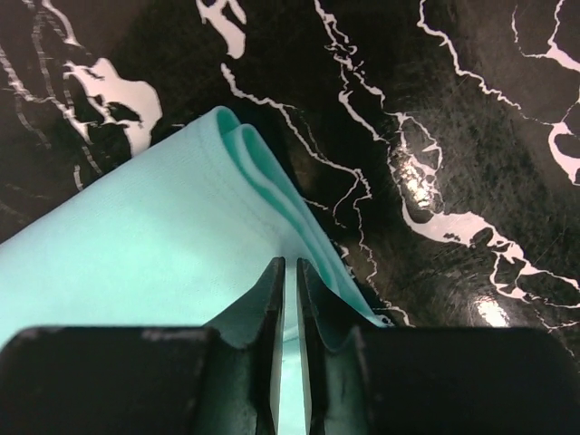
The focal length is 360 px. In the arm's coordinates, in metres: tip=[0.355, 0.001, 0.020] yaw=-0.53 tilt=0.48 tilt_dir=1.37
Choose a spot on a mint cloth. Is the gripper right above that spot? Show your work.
Mint cloth: pixel (168, 239)
Where the gripper would land: (290, 265)
Offset right in the image ≈ -0.056 m
Offset up in the image ≈ 0.007 m
Image right, in the arm's axes = (cos(yaw), sin(yaw)) = (cos(-0.53), sin(-0.53)) = (0.863, -0.506)
Image up, in the arm's axes = (-sin(yaw), cos(yaw)) = (0.506, 0.863)
Move = offset right · image right + offset up · image up = -0.056 · (0.863, -0.506) + 0.007 · (0.506, 0.863) = (-0.045, 0.034) m
Goal = tip + move = (0.355, 0.001) + (-0.045, 0.034) = (0.310, 0.035) m
Distance to move = √((-0.045)² + 0.034²) = 0.056 m
Lined up (within 0.02 m)? 0.056 ≥ 0.02, so no
